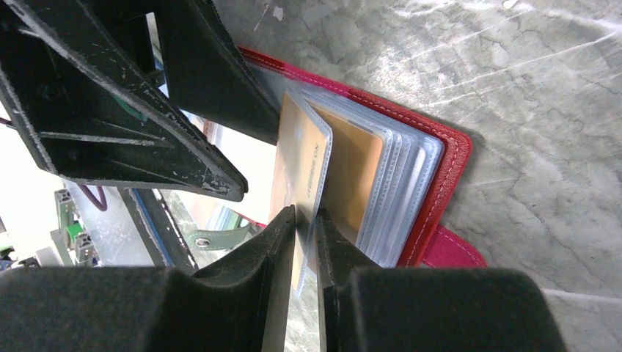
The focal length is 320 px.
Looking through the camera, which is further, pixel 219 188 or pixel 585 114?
pixel 219 188

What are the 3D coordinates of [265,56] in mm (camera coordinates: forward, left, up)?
(173, 28, 64)

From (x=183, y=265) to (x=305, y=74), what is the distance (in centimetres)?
29.1

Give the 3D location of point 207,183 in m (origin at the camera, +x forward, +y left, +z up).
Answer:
(0.137, 0.047, -0.004)

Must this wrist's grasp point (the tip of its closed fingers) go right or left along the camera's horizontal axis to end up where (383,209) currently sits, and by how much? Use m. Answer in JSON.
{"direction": "right", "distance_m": 0.033}

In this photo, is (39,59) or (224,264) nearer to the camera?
(224,264)

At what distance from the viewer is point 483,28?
104 mm

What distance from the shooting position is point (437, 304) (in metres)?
0.031

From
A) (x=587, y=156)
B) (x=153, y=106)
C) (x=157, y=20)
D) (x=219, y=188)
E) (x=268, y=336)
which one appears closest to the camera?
(x=268, y=336)

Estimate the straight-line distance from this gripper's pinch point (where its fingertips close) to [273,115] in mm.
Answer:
56

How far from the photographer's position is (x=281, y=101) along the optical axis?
0.555 ft

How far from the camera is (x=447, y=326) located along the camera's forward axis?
30mm

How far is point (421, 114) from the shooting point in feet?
0.414

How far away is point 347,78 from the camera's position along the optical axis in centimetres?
14.5

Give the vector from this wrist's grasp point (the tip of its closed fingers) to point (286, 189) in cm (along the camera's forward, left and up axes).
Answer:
(1.5, 1.0, 1.1)

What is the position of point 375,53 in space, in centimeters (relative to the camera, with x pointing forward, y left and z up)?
(13.2, -2.4, 5.0)

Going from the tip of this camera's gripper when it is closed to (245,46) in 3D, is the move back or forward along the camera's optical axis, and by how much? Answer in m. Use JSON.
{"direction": "forward", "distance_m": 0.035}

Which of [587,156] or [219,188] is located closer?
[587,156]

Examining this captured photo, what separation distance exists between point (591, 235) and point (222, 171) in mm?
132

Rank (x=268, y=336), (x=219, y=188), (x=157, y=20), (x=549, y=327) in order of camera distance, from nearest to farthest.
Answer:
(x=549, y=327) < (x=268, y=336) < (x=219, y=188) < (x=157, y=20)

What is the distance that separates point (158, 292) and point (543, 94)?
4.53 inches

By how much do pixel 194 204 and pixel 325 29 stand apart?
0.176 m

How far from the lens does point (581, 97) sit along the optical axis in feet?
0.303

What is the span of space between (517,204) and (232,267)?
9.8cm

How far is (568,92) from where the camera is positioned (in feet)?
0.308

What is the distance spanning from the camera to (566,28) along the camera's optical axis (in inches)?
3.56

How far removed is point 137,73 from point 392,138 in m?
0.095
